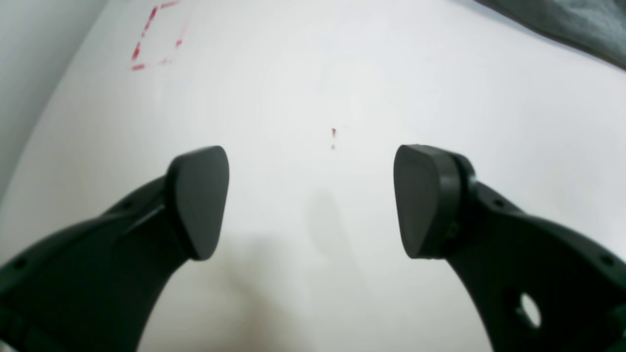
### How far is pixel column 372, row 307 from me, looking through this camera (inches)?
6.6

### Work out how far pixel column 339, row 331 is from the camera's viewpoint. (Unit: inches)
6.6

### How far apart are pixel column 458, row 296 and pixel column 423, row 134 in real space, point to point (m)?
0.117

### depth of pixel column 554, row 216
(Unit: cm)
16.7

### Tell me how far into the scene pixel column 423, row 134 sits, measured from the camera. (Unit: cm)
20.9

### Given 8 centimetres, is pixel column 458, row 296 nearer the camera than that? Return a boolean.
false

